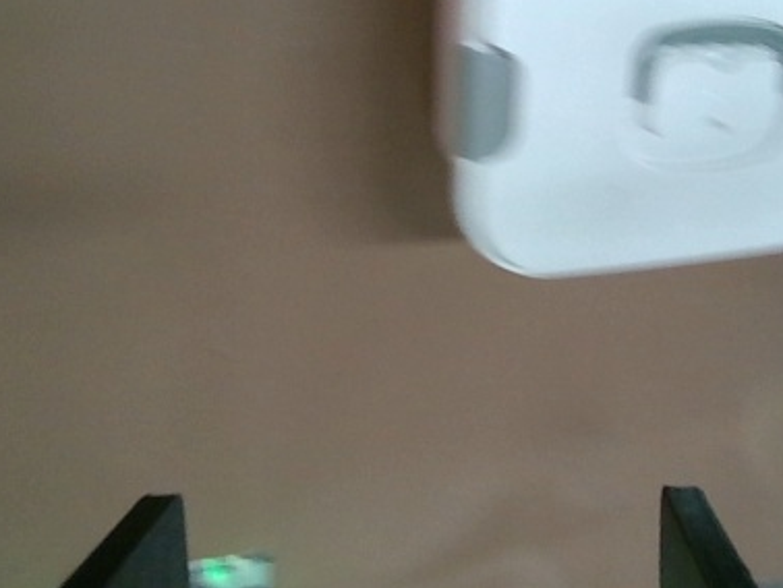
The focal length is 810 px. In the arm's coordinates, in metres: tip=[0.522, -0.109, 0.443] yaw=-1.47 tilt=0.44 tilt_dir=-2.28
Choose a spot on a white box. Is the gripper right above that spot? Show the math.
White box: at (690, 77)
Spot straight below the gripper: (261, 52)
Error right in the image ≈ 0.253 m
Error up in the image ≈ -0.009 m
Image right, in the arm's axes = (cos(yaw), sin(yaw)) = (cos(-1.47), sin(-1.47)) = (0.101, -0.995)
Image up, in the arm's axes = (-sin(yaw), cos(yaw)) = (0.995, 0.101)
Move = error right × image right + error up × image up = 0.253 × (0.101, -0.995) + (-0.009) × (0.995, 0.101) = (0.017, -0.253) m
Target = tip + move = (0.522, -0.109) + (0.017, -0.253) = (0.539, -0.362) m
Distance to move = √(0.017² + (-0.253)²) = 0.254 m
Lined up (within 0.02 m)? 0.254 ≥ 0.02, so no
